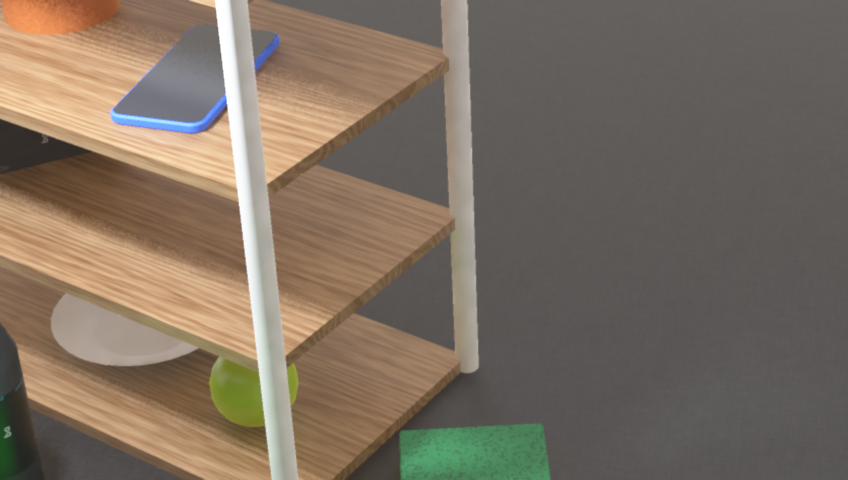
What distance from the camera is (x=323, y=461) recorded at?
137.7 centimetres

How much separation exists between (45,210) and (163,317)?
0.201m

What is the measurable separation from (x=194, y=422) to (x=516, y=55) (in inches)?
28.83

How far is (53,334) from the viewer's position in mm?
1505

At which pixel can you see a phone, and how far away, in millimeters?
(186, 83), 1287 millimeters

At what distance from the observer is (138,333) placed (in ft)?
5.015

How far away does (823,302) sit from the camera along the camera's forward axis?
1551mm

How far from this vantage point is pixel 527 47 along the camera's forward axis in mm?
2004

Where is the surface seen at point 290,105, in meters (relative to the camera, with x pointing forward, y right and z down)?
(1.269, -0.098, -0.099)

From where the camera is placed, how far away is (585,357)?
1.497m

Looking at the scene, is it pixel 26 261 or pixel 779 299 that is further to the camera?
pixel 779 299

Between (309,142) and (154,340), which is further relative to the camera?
(154,340)

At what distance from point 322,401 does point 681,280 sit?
36.7 cm

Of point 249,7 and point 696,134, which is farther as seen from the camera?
point 696,134

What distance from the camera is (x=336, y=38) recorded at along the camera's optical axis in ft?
4.460

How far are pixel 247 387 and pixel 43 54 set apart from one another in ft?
1.011

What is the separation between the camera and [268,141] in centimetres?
122.4

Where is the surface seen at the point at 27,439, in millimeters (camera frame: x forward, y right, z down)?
(1333, -306, 154)
